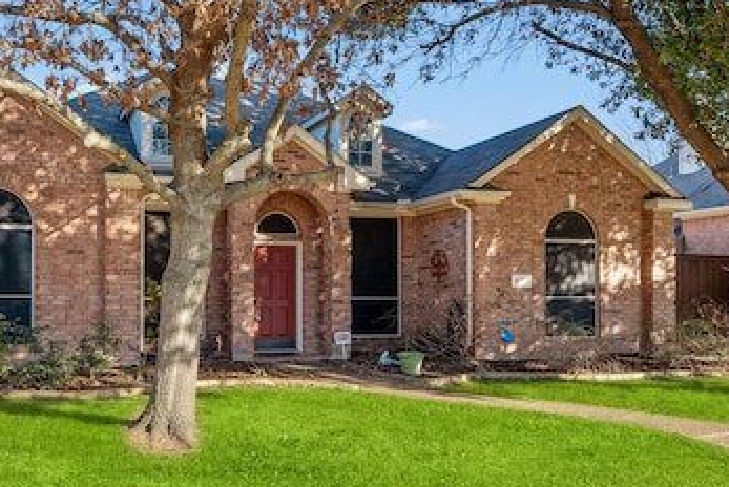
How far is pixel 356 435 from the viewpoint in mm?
9014

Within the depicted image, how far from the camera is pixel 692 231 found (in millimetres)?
26345

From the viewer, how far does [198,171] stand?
8277 millimetres

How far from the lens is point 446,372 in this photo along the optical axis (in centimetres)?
1476

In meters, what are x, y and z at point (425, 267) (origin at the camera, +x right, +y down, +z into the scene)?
(1.19, 0.49, 17.49)

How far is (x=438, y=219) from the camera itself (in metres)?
17.2

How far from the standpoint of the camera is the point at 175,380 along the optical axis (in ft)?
26.5

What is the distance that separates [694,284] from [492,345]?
7882 mm

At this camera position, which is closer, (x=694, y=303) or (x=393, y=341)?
(x=393, y=341)

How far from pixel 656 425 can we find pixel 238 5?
6.79 m

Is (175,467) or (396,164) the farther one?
(396,164)

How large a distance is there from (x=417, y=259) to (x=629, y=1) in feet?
21.9

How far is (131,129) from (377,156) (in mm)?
5347

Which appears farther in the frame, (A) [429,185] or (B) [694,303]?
(B) [694,303]

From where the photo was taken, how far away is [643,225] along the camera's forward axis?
18238 millimetres

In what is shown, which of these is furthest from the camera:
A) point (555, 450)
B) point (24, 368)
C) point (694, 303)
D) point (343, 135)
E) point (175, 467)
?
point (694, 303)

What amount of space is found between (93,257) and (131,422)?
18.6 ft

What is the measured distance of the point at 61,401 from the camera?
10271mm

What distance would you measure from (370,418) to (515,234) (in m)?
7.79

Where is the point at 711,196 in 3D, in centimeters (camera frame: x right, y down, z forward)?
(973, -133, 2565)

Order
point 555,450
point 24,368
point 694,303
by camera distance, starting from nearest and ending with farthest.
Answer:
point 555,450 → point 24,368 → point 694,303

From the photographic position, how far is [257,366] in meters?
13.8

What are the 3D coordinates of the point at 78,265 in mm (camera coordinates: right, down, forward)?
(-4741, 366, 13650)
